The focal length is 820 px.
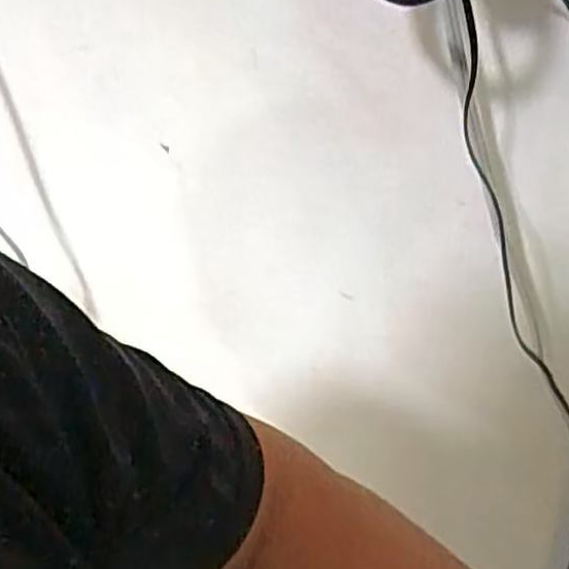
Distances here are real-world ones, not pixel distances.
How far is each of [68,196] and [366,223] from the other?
202mm

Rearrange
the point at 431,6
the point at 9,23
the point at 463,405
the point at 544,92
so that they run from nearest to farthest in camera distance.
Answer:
the point at 431,6 < the point at 544,92 < the point at 9,23 < the point at 463,405

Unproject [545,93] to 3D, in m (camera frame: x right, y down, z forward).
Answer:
(0.121, -0.089, 0.376)

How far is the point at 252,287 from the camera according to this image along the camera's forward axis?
1.808 feet

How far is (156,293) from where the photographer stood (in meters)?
0.581

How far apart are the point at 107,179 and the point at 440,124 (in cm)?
22.7

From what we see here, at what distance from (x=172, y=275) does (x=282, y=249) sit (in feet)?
0.293

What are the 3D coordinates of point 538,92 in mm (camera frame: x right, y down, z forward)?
(119, -90, 381)

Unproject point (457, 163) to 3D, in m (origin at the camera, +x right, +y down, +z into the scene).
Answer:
(0.089, -0.062, 0.418)

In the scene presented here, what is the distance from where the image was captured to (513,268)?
457mm

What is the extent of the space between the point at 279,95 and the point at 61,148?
16.2 cm

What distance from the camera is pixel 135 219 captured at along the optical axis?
21.33 inches

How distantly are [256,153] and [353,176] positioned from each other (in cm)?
5.9

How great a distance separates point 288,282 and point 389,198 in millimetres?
110

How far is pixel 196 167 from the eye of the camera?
49.4cm

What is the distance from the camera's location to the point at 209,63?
17.31 inches

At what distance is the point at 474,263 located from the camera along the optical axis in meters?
0.468

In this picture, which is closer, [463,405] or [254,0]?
[254,0]

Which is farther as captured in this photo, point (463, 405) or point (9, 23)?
point (463, 405)

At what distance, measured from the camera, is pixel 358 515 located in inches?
14.64

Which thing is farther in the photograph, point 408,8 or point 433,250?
point 433,250

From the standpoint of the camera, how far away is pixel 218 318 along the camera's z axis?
1.897ft

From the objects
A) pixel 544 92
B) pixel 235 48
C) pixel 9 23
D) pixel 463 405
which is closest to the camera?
pixel 544 92
